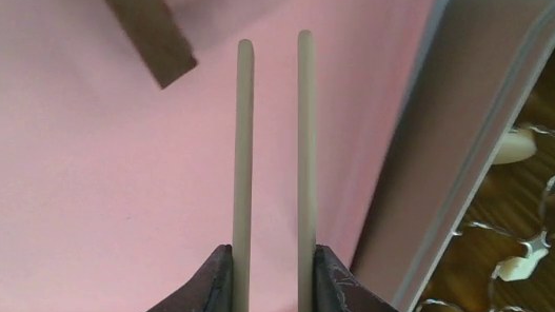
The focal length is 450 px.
Straight-line distance, gripper fingertips to the pink tray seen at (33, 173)? Reply in plain English. Answer: About 107 mm from the pink tray.
